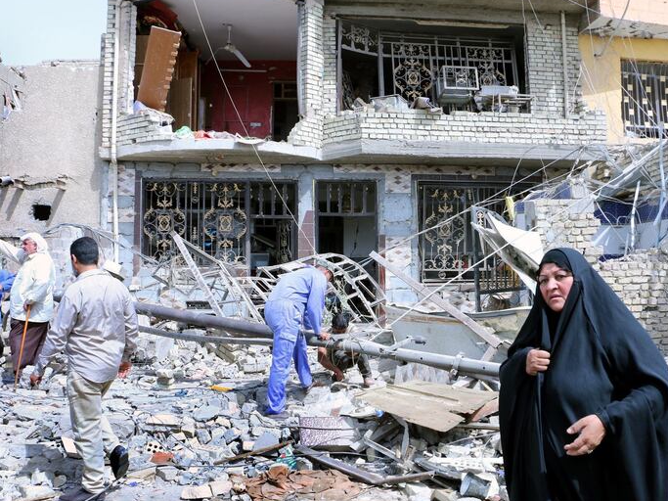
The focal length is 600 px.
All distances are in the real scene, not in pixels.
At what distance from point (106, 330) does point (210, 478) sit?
1303mm

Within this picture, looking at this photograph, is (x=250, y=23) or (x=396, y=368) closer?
(x=396, y=368)

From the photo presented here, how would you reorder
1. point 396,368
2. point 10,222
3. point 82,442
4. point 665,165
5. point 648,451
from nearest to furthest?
point 648,451 < point 82,442 < point 396,368 < point 665,165 < point 10,222

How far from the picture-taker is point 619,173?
10.2 metres

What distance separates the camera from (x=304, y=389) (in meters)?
6.13

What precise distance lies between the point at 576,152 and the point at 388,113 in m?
3.80

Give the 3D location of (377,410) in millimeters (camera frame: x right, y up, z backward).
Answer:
(356, -1321, -4936)

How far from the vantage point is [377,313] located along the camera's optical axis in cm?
1134

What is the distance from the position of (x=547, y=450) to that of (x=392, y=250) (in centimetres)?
959

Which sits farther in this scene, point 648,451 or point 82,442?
point 82,442

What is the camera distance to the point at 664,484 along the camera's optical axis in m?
2.08

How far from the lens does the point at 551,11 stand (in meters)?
12.6

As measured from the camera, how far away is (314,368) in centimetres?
795

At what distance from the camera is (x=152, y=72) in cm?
1139

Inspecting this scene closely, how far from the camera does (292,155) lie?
11361 mm

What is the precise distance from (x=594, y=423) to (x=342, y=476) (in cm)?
252

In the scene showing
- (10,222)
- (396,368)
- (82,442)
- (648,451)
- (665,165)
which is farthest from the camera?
(10,222)

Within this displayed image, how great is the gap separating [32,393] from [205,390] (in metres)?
1.76

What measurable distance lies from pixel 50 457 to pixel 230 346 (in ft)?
14.1

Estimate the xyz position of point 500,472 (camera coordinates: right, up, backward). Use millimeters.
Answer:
(1168, -1555, -4181)

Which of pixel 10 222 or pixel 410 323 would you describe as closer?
pixel 410 323

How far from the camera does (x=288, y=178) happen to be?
11856 mm

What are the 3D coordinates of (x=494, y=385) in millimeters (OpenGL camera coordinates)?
(1540, -1290, -5714)
